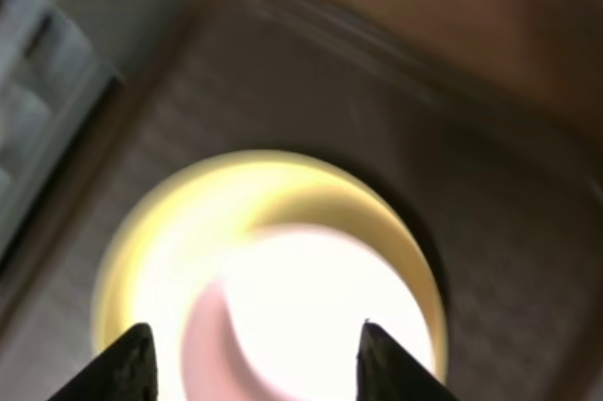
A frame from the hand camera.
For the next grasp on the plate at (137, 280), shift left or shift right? left
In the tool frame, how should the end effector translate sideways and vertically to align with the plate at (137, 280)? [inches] 2.6 in left / 3.6 in down
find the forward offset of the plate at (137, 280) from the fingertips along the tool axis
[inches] approx. 6.2 in
